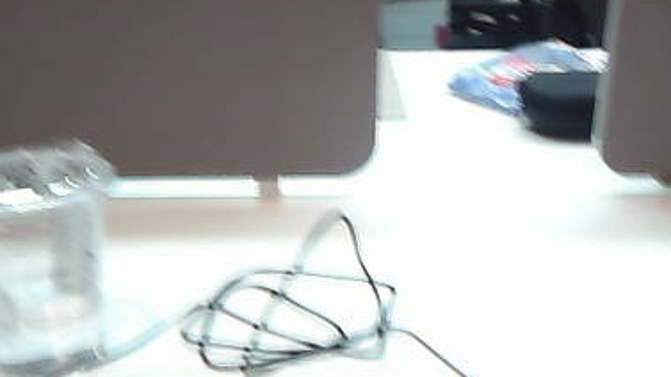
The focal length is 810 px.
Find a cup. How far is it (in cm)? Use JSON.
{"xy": [18, 207], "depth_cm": 42.3}
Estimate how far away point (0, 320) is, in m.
0.460
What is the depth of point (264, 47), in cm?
69.8
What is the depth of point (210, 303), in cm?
56.5
